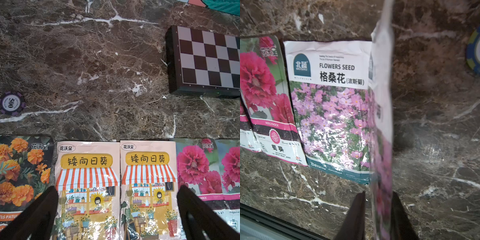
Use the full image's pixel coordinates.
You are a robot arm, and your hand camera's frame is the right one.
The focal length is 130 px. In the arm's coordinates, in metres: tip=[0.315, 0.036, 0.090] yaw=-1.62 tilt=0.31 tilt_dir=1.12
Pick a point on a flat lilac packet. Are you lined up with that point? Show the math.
Flat lilac packet: at (329, 112)
Where the gripper would land: (393, 145)
Gap right in the picture ~ -0.081 m
Gap up in the picture ~ 0.035 m
Picture right, in the arm's axes = (cos(yaw), sin(yaw)) = (cos(-1.62), sin(-1.62)) = (-0.049, -0.999)
Picture up, in the arm's axes = (-sin(yaw), cos(yaw)) = (0.999, -0.049)
Move = gap right * picture right + gap up * picture up = -0.081 * (-0.049, -0.999) + 0.035 * (0.999, -0.049) = (0.039, 0.079) m
New position = tip + move = (0.315, 0.036) + (0.039, 0.079) = (0.354, 0.115) m
Distance to move = sqrt(0.039**2 + 0.079**2) = 0.088 m
Lined up (within 0.02 m)? 0.088 >= 0.02, so no
